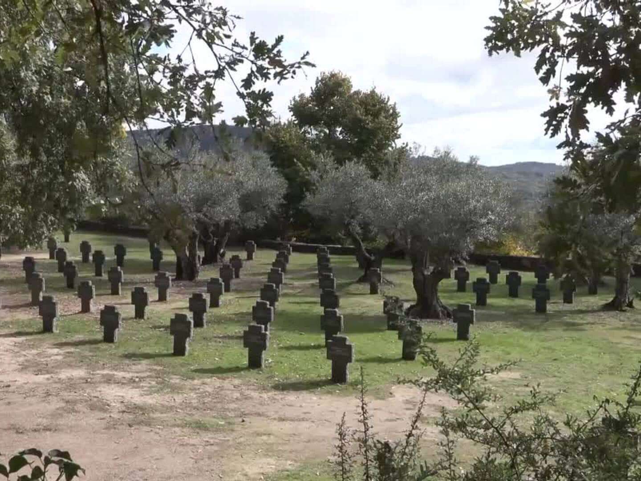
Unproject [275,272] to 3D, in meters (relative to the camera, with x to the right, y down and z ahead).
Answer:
(-1.38, 0.97, 23.22)

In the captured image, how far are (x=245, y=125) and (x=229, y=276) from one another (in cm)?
1934

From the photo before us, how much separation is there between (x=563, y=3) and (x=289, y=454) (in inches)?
228

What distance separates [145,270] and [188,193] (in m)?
3.78

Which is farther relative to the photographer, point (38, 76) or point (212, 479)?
point (38, 76)

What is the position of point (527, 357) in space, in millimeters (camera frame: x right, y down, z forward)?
(3968, 2243, 14902)

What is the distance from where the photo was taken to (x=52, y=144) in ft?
32.6

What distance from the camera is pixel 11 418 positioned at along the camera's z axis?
9843 millimetres

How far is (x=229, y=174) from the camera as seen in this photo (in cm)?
427

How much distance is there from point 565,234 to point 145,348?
36.9 ft

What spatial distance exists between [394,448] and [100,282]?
21.1 metres

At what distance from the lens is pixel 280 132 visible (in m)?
38.1

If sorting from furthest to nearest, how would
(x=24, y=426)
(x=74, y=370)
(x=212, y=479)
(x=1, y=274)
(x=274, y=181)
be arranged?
1. (x=274, y=181)
2. (x=1, y=274)
3. (x=74, y=370)
4. (x=24, y=426)
5. (x=212, y=479)

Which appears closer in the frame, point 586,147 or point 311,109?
point 586,147

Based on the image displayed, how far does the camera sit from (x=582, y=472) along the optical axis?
11.1 ft

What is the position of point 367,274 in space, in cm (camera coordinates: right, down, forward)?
(158, 113, 2589)

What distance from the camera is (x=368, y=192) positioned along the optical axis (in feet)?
86.9

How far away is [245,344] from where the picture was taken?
13478 millimetres

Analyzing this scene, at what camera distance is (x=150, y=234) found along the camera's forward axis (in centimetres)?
547

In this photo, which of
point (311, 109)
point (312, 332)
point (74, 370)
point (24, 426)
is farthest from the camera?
point (311, 109)

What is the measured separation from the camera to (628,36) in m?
3.92

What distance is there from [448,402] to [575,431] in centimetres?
745

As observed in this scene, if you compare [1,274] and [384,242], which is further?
[384,242]
